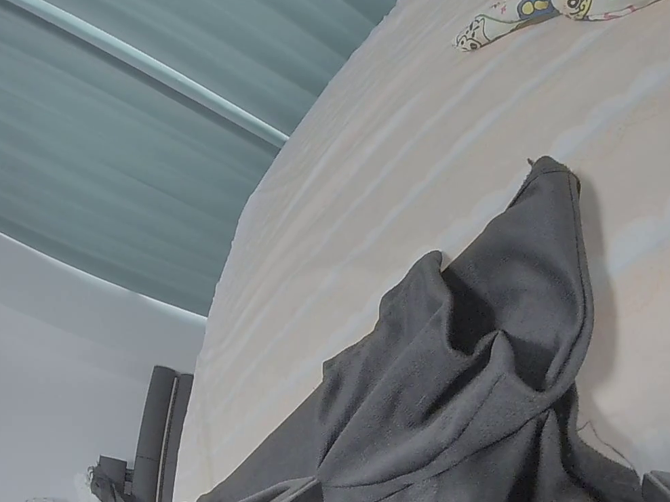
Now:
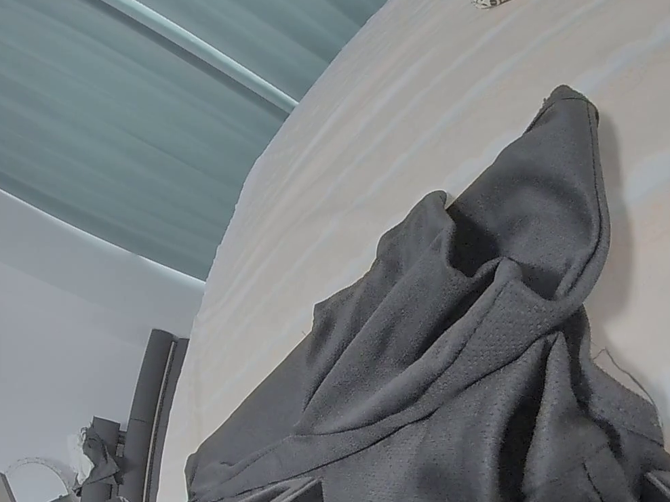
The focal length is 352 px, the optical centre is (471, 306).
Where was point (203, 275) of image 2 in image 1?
[204, 311]
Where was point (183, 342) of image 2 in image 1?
[186, 379]
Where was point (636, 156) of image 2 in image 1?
[617, 224]
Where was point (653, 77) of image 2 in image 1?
[632, 138]
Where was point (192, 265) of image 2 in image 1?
[191, 301]
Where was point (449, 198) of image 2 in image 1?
[445, 260]
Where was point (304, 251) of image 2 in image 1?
[306, 300]
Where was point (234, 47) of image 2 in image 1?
[222, 84]
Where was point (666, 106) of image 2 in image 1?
[645, 170]
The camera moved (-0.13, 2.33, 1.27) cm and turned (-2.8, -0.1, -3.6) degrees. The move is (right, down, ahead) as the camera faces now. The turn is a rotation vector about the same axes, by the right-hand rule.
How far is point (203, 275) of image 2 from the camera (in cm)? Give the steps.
In image 1: (204, 311)
Lens distortion: too large to triangulate
Depth: about 211.0 cm
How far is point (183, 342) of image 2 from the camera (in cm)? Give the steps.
In image 1: (186, 379)
Lens distortion: too large to triangulate
Depth: about 188.2 cm
